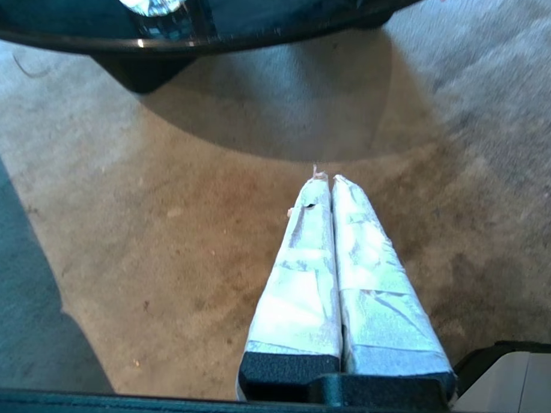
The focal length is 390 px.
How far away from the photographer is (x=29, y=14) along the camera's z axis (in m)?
0.329

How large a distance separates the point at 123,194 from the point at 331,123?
420mm

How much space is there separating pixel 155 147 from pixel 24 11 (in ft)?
1.447

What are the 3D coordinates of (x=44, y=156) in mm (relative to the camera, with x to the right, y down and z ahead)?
(-448, -96, 774)

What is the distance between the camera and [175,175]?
2.458 feet

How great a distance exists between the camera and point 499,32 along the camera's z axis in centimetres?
81.4

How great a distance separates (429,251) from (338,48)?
457 mm

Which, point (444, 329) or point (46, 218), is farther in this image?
point (46, 218)

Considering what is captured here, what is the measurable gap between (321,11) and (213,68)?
0.545 metres

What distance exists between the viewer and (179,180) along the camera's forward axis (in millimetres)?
745

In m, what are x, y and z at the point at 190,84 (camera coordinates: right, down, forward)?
(-0.174, -0.251, 0.809)

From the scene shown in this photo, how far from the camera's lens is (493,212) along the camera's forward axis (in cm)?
69.6

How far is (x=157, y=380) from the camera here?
642 millimetres

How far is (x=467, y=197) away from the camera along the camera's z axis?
27.82 inches

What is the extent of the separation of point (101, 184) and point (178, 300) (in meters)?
0.270

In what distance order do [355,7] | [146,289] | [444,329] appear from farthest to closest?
[146,289] > [444,329] > [355,7]

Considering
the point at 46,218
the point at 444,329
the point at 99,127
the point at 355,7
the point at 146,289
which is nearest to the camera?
the point at 355,7

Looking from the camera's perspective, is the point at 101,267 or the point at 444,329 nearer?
the point at 444,329

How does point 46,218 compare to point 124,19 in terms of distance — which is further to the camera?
point 46,218

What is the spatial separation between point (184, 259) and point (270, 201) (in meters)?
0.185

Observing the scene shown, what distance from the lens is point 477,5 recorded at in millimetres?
837

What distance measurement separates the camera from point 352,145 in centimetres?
74.9

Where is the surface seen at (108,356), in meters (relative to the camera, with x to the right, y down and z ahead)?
(-0.279, 0.251, 0.659)
